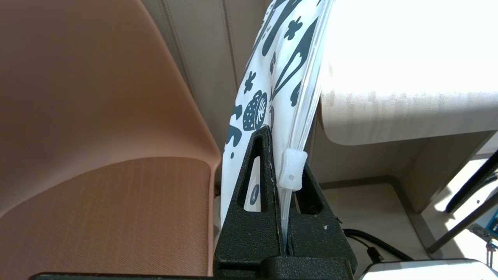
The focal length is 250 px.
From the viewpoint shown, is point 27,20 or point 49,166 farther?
point 49,166

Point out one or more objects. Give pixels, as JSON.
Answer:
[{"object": "small white zip slider", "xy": [291, 171]}, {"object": "printed bag", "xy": [272, 77]}]

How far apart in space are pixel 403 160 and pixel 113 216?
117.9cm

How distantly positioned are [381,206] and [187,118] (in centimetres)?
109.7

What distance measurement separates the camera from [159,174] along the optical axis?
2.041 feet

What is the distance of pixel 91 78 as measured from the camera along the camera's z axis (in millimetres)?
542

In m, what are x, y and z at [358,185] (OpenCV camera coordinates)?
(0.576, 0.216, 1.318)

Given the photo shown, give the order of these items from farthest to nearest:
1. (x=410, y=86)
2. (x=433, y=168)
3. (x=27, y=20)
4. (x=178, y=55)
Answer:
(x=433, y=168) > (x=178, y=55) > (x=27, y=20) > (x=410, y=86)

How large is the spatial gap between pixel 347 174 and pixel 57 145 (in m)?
1.17

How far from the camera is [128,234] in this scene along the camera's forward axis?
0.49 metres

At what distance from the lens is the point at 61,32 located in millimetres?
462

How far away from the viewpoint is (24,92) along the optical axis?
0.52 meters

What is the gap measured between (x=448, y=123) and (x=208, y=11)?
0.51 metres

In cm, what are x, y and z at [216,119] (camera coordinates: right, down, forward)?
(-10.6, -8.2, 85.0)

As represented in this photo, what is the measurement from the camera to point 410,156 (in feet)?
3.68

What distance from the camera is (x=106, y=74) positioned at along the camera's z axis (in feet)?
1.78

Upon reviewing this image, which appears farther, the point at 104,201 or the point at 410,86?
the point at 104,201

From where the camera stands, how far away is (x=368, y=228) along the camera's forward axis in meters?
1.21
